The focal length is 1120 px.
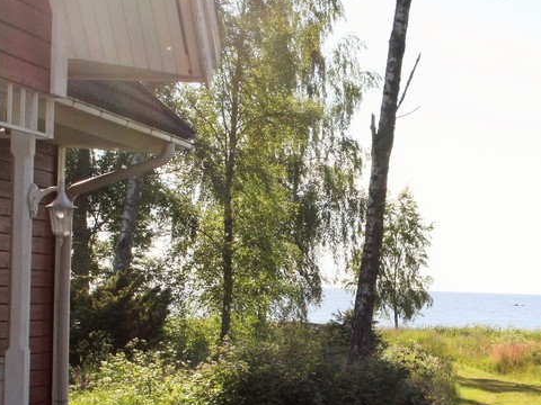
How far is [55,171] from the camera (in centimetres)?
1300

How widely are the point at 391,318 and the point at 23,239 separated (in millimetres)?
42838

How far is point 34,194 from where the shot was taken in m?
8.49

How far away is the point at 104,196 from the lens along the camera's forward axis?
32.8 metres

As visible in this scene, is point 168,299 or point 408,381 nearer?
point 408,381

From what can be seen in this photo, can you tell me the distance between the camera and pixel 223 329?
1096 inches

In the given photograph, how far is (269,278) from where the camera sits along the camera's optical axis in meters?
29.3

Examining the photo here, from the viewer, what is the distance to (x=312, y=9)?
29380 mm

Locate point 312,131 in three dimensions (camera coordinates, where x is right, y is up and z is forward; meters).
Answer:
(1.19, 1.97, 31.17)

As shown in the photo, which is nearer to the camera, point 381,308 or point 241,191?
point 241,191

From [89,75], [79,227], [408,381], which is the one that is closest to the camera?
[89,75]

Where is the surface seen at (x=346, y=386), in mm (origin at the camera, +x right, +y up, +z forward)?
(1083, -2644, 15895)

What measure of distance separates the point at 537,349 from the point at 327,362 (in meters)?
19.8

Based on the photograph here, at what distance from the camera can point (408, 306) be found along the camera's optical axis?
43727 millimetres

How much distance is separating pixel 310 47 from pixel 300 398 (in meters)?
15.1

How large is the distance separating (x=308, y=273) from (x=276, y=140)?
18.4 feet

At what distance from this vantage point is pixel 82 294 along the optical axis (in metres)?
22.7

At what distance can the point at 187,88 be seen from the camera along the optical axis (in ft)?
93.4

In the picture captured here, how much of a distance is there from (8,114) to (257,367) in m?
8.41

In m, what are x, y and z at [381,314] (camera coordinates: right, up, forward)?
(4.40, -4.45, 44.09)

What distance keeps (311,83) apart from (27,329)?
23006mm

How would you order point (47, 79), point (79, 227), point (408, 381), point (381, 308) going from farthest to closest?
point (381, 308), point (79, 227), point (408, 381), point (47, 79)

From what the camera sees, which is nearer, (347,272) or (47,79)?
(47,79)
